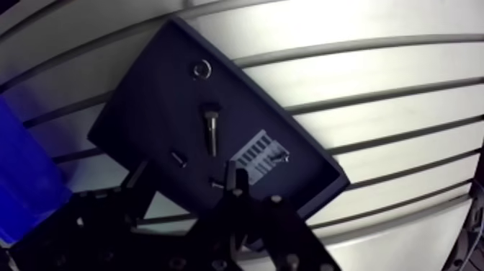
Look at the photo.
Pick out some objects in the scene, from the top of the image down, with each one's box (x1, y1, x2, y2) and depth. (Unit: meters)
- black tray: [89, 18, 349, 219], 0.233 m
- small metal screw: [192, 59, 212, 80], 0.214 m
- blue plastic bin: [0, 97, 71, 243], 0.215 m
- silver metal bolt: [204, 111, 219, 157], 0.219 m

